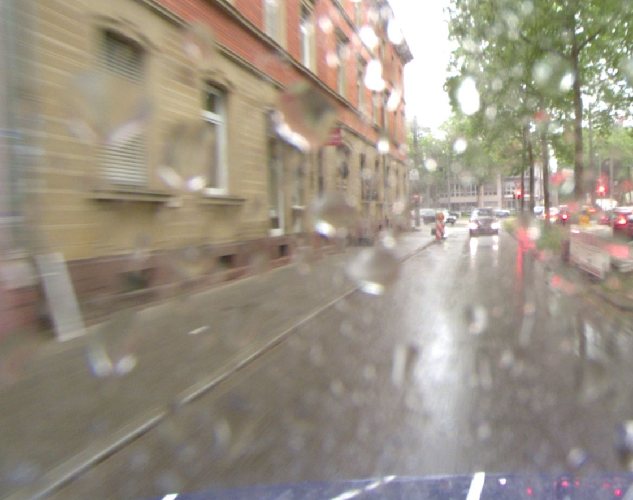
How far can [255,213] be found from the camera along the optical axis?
39.9 ft

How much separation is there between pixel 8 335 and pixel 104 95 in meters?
3.47

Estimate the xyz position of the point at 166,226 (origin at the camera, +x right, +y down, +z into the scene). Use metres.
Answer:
(-2.14, -0.41, 9.26)

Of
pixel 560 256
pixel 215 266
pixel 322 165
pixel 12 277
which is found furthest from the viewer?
pixel 322 165

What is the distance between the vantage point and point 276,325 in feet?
26.2

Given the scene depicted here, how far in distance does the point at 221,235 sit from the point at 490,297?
5.30 m

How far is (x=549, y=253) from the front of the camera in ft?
51.7

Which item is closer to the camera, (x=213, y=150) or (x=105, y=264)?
(x=105, y=264)

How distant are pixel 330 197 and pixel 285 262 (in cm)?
448

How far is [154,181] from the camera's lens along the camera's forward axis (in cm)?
890

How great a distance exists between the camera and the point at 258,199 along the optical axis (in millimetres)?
12372

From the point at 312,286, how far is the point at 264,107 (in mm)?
4424

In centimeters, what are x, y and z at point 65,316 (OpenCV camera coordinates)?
(-270, 74, 731)

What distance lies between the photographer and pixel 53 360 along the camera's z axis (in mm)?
6758

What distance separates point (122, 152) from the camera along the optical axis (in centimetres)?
858

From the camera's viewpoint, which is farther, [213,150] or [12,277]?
[213,150]

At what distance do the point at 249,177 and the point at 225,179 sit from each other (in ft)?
2.59

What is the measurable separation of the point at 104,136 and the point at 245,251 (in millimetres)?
4000

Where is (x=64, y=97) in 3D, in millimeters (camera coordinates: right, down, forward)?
(-2805, -1855, 7320)

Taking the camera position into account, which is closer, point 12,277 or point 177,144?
point 12,277

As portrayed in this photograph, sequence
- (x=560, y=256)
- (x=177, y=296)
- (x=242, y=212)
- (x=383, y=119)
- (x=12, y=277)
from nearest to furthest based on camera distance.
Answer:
1. (x=12, y=277)
2. (x=177, y=296)
3. (x=242, y=212)
4. (x=560, y=256)
5. (x=383, y=119)

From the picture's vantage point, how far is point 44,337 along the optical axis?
22.9ft

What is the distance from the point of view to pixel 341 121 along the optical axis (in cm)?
1894
